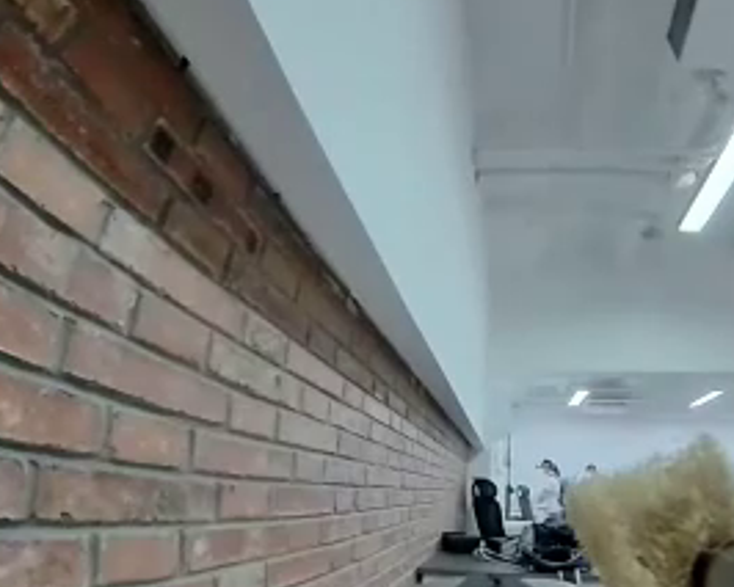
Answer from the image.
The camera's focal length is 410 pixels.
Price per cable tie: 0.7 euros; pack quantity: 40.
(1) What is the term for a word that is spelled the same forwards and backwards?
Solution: A palindrome
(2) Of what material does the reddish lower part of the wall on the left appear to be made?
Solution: Brick and mortar
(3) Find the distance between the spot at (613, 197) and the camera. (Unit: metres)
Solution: 2.40 meters
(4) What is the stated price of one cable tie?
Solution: The stated price of one cable tie is 0.7 euros.
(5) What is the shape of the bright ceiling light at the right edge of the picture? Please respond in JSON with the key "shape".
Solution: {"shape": "long, narrow rectangle"}
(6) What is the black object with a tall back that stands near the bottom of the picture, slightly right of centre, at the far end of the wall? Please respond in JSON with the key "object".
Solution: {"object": "chair"}
